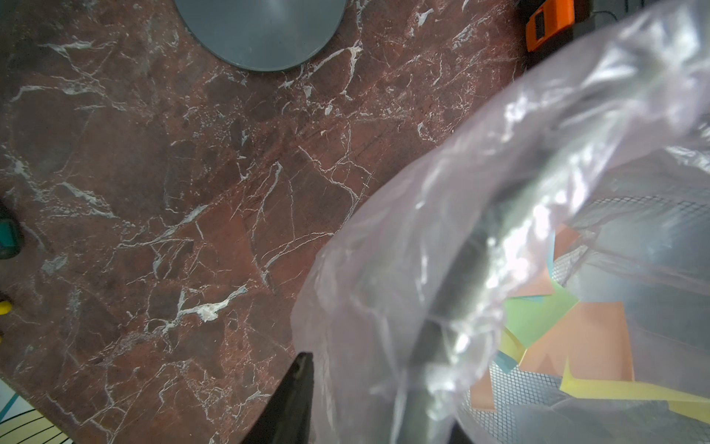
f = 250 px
Question: I need to know: is the spot at pixel <583, 339> nearer the camera than the spot at pixel <324, 199> is? Write 1 for yes and 0 for no.
Answer: 1

Question: I'm trying to tell which is farther from the camera, the spot at pixel <181, 331> or the spot at pixel <641, 336>. Tell me briefly.
Answer: The spot at pixel <181, 331> is farther.

Question: Say the depth of the spot at pixel <211, 199>. Report lengths in cm. Roughly is fine. Tell me briefly.
Answer: 30 cm, roughly.

